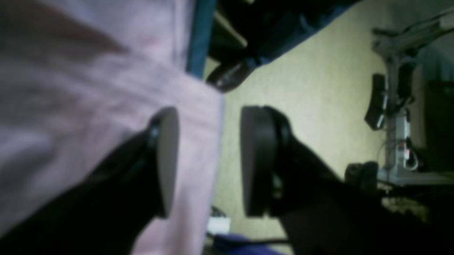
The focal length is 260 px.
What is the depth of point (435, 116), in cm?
180.1
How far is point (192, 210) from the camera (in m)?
0.162
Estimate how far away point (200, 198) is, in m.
0.167
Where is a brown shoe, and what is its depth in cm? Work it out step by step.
Pixel: (227, 76)
Opposite edges: (220, 65), (240, 84)
Apparent size = √((240 − 220)² + (84 − 65)²) = 28 px
Actual size ≈ 11.1 cm
Distance = focal length × actual size ÷ apparent size = 260 × 11.1 ÷ 28 = 103.1 cm
